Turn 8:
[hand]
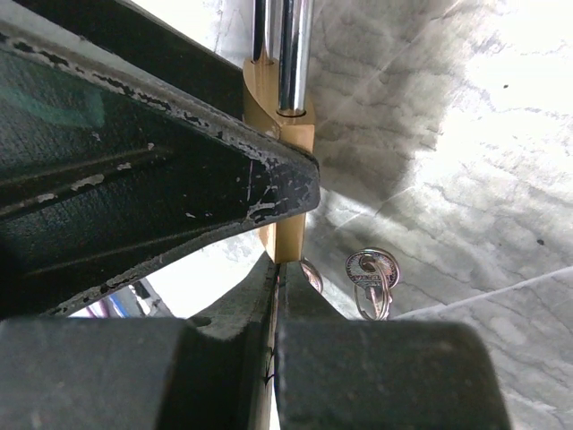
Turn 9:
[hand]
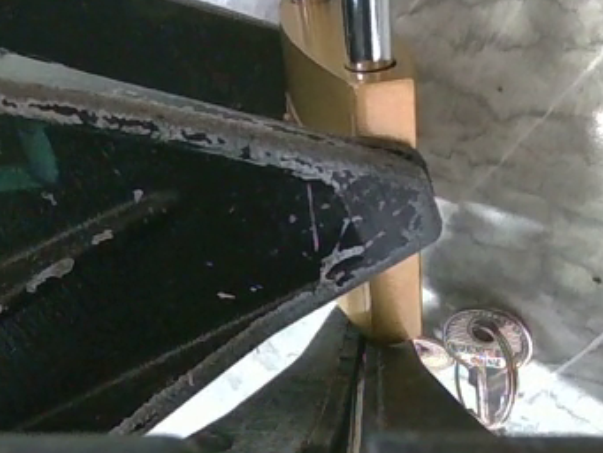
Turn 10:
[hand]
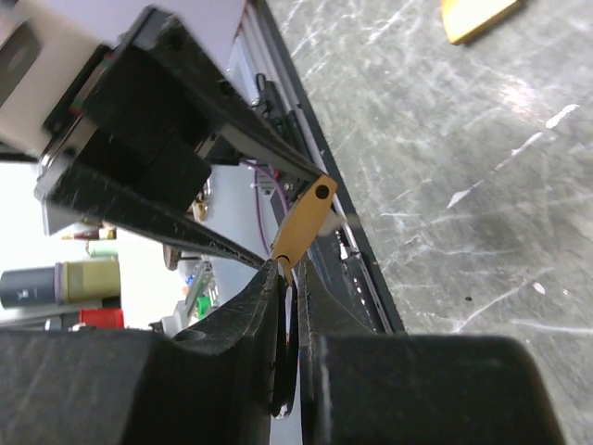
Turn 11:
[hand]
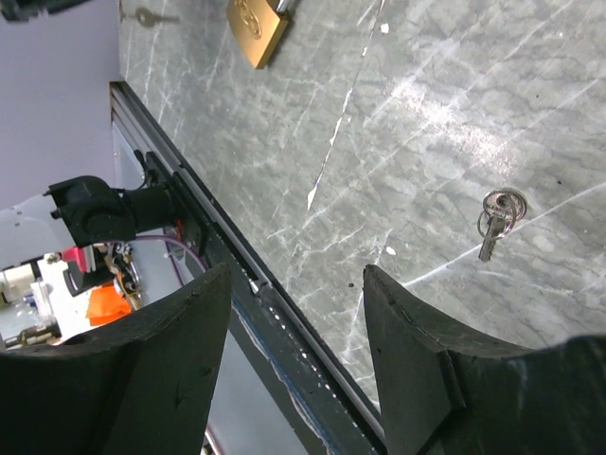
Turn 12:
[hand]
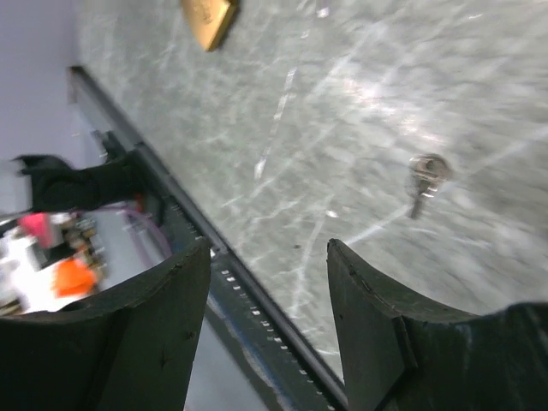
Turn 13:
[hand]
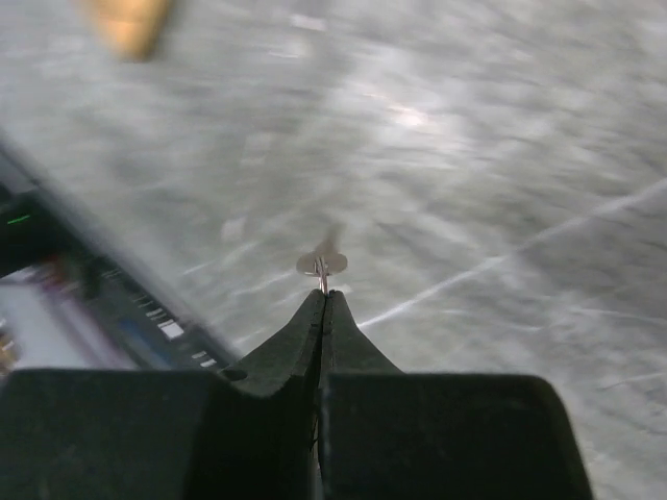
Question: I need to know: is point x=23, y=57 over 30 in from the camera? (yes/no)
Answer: no

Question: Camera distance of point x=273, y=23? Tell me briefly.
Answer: Looks like 7.7 in.

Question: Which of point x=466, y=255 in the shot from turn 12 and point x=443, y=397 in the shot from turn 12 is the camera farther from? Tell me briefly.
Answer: Probably point x=466, y=255 in the shot from turn 12.

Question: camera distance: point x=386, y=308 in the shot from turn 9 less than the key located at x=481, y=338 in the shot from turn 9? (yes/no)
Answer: yes

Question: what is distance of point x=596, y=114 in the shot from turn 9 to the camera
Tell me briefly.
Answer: About 4.6 in.

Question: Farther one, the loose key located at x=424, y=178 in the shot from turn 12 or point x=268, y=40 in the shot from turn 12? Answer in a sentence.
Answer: Point x=268, y=40 in the shot from turn 12, it's more distant.

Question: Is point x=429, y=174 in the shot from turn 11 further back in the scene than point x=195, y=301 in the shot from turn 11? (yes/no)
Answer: yes

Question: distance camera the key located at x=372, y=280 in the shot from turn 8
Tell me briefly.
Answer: Maybe 5.2 in.

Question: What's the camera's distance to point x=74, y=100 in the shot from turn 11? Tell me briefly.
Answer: About 25.8 in.

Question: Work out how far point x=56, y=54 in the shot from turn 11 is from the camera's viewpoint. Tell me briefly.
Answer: 23.3 in, roughly.

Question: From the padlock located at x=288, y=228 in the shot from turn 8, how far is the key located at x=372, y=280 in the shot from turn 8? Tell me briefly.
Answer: Roughly 1.7 in in a straight line.

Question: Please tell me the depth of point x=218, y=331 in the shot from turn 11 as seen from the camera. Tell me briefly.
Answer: Depth: 5.0 in.

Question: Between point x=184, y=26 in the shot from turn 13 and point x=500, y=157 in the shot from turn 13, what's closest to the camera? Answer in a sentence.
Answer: Point x=500, y=157 in the shot from turn 13 is in front.

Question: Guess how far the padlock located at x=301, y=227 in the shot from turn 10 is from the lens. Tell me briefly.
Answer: About 7.4 in from the camera.

